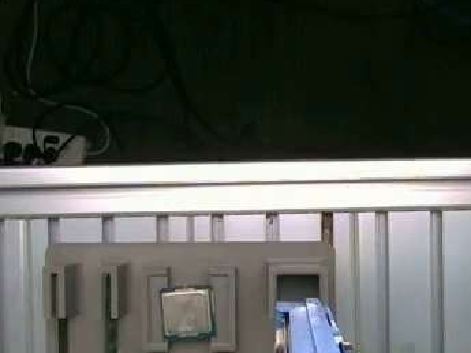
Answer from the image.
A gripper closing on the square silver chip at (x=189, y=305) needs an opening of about 35 millimetres.
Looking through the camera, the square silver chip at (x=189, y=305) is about 371 millimetres away.
